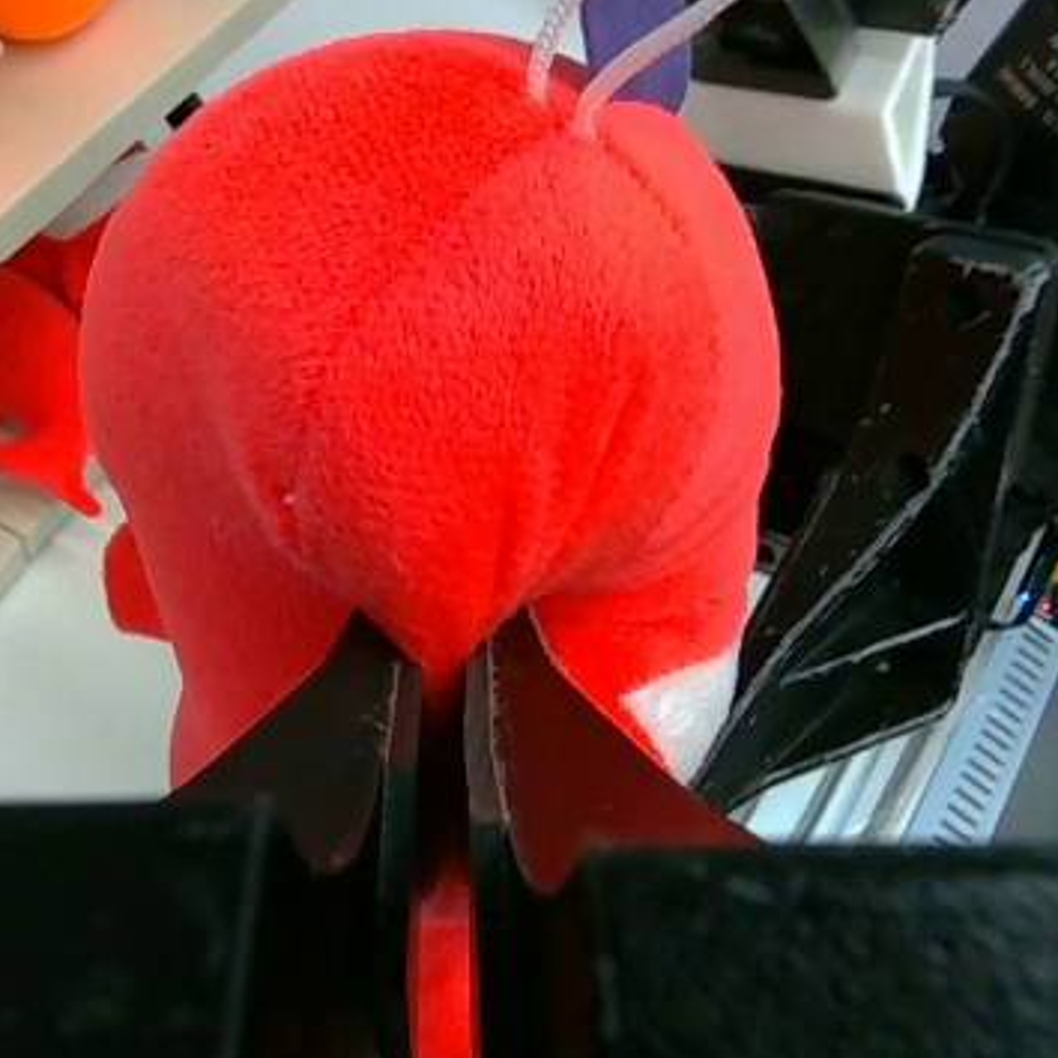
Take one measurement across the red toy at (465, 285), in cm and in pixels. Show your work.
True size: about 7.2 cm
Opposite edges: (87, 290), (762, 282)
Size in pixels = sqrt((762 - 87)^2 + (290 - 282)^2) = 675 px
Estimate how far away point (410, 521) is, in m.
0.108
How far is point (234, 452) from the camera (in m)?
0.115
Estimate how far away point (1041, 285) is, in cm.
20.4
